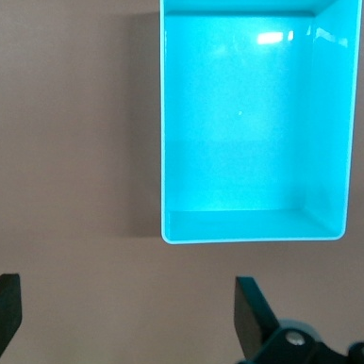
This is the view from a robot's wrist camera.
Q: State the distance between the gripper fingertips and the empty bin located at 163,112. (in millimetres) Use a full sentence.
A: The Euclidean distance from the gripper fingertips to the empty bin located at 163,112 is 329 millimetres.
